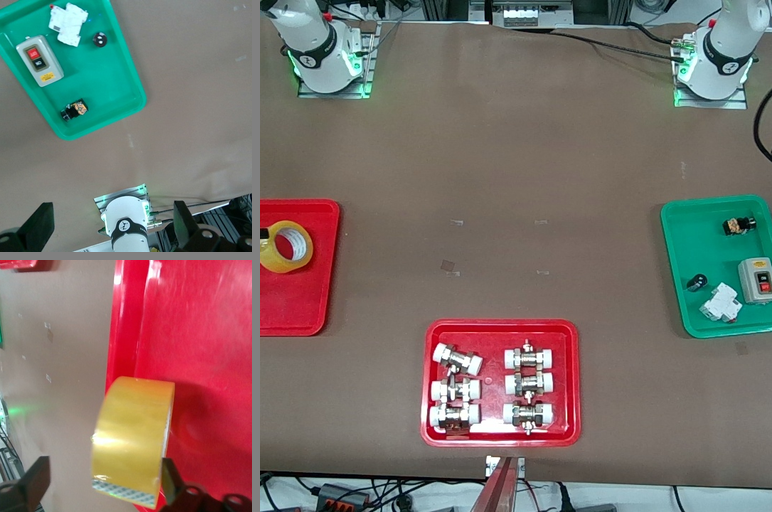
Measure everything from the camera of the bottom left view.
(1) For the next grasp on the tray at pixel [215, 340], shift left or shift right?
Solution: Right, as far as I can tell.
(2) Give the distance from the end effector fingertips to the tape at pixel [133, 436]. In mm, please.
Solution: 31 millimetres away.
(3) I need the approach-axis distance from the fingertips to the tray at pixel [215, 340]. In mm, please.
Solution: The tray at pixel [215, 340]: 30 millimetres.
